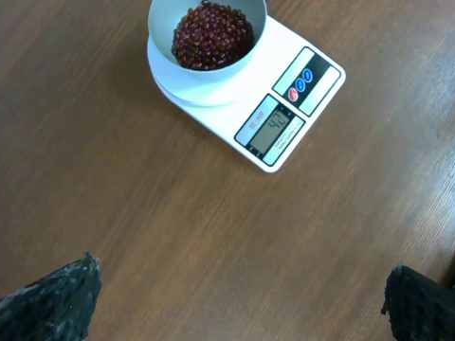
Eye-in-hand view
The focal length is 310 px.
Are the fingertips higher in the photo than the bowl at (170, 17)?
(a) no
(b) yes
(a) no
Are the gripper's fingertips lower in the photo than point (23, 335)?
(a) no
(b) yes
(a) no
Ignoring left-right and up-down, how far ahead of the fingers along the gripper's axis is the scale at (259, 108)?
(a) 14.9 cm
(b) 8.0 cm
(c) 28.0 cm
(c) 28.0 cm
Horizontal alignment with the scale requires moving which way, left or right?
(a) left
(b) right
(b) right
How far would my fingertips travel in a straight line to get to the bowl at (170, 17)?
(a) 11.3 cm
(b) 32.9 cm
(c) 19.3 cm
(b) 32.9 cm
